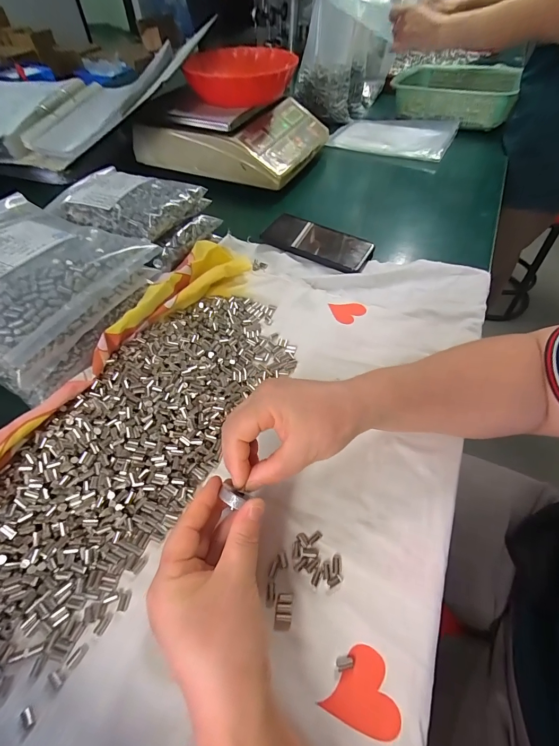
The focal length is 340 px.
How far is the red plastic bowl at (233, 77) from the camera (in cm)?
64.0
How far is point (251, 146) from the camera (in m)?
0.63
